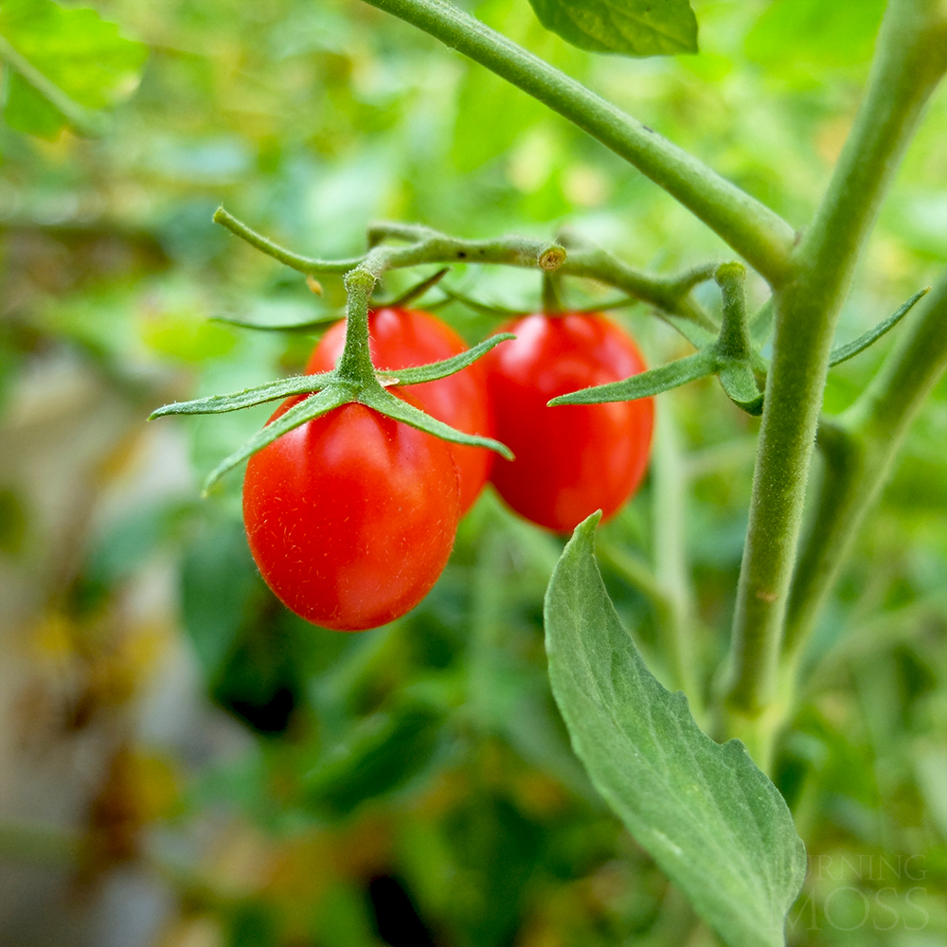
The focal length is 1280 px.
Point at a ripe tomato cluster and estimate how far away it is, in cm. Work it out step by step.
Location: (417, 484)
Opposite edges: (255, 555), (641, 359)
Span in pixels = √((641 - 255)² + (555 - 359)²) = 433 px
True span ≈ 5.2 cm
Depth = focal length · true span / span in pixels = 1280 · 5.2 / 433 = 15.4 cm
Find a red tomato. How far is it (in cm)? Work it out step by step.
Location: (351, 517)
Opposite edges: (313, 621), (387, 419)
Span in pixels = √((387 - 313)² + (621 - 419)²) = 215 px
True span ≈ 2.5 cm
Depth = focal length · true span / span in pixels = 1280 · 2.5 / 215 = 14.9 cm
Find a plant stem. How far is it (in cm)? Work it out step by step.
Location: (509, 257)
Opposite edges: (214, 219), (706, 313)
Span in pixels = √((706 - 214)² + (313 - 219)²) = 501 px
True span ≈ 6.0 cm
Depth = focal length · true span / span in pixels = 1280 · 6.0 / 501 = 15.3 cm
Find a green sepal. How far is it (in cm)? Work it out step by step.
Location: (246, 396)
Opposite edges: (148, 419), (328, 379)
Span in pixels = √((328 - 148)² + (419 - 379)²) = 184 px
True span ≈ 2.1 cm
Depth = focal length · true span / span in pixels = 1280 · 2.1 / 184 = 14.6 cm
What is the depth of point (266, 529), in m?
0.150
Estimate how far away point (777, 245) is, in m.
0.142
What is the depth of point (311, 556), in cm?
14.8
